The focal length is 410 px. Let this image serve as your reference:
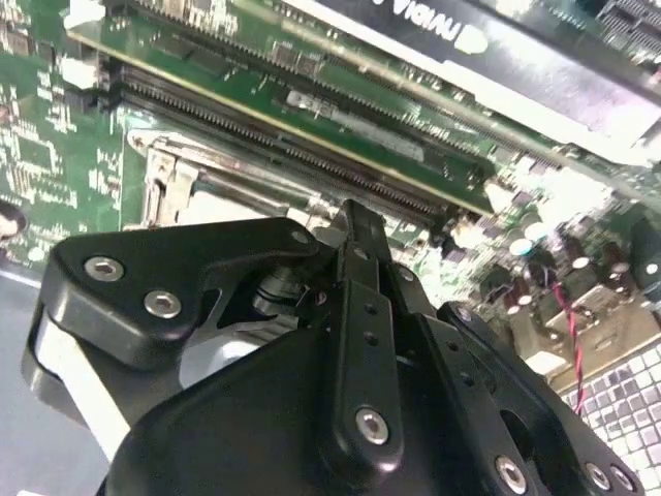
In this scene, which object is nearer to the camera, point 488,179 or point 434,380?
point 434,380

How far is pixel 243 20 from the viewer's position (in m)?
0.132

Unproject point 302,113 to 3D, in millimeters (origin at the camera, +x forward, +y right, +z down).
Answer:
(127, -8, -41)

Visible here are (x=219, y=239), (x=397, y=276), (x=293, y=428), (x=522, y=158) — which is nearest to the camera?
(x=293, y=428)

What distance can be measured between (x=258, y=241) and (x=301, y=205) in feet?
0.243

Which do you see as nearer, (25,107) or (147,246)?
(147,246)

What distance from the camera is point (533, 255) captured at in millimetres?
179

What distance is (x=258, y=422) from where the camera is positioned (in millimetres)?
65

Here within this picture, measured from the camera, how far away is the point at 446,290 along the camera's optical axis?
0.203 m

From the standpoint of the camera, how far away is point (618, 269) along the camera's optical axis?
16.5 centimetres

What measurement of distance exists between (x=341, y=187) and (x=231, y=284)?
0.082 metres

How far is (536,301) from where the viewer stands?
19.8 cm

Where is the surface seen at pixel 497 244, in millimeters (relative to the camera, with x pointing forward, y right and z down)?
(179, 74, 0)

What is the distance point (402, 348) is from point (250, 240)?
47 millimetres

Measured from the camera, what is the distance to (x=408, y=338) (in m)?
0.103

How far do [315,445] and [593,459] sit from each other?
0.195ft

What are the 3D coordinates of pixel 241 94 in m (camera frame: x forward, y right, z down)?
(0.121, -0.026, -0.044)

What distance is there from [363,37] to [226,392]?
0.062 metres

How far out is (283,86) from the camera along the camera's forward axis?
0.134 metres

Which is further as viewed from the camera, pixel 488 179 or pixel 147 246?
pixel 488 179

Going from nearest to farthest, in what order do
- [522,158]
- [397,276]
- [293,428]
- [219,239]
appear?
[293,428] → [219,239] → [397,276] → [522,158]

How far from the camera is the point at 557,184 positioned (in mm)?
156

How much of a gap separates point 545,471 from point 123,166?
18.5cm
